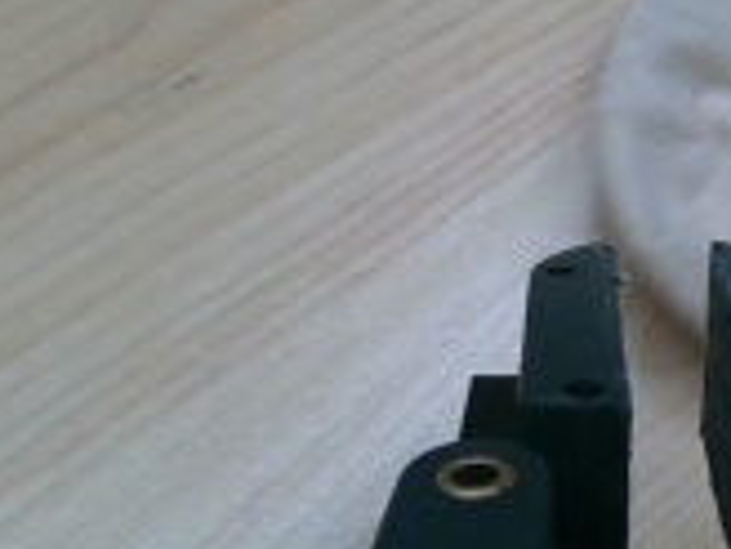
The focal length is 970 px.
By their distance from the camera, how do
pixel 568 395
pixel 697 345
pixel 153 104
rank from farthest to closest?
pixel 153 104, pixel 697 345, pixel 568 395

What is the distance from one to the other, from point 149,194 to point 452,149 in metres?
0.056

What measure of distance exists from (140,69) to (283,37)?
2.9cm

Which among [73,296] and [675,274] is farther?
[73,296]

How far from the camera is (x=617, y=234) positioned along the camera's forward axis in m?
0.164

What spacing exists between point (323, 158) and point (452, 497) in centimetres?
12.3

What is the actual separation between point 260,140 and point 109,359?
50mm

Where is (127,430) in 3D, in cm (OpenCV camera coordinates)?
(-3.6, 2.4, 16.1)

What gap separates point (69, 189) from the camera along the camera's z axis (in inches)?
7.52

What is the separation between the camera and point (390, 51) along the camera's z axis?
0.656 ft

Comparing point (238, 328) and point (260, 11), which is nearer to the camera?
point (238, 328)

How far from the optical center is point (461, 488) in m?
0.071

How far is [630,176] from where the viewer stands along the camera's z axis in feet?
0.544

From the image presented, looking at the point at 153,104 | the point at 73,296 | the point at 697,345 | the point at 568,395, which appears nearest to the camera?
the point at 568,395

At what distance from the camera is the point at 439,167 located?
181mm

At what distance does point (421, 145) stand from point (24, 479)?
86 millimetres

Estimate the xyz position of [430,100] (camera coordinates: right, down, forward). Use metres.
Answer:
(0.013, -0.034, 0.190)

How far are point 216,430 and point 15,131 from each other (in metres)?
0.080

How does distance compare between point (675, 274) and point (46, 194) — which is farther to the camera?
point (46, 194)

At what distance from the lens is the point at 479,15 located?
202mm

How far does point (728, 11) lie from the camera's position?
0.601 feet

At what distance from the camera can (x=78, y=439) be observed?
0.529ft

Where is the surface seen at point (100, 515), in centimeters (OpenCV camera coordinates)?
(-3.8, 3.6, 15.4)
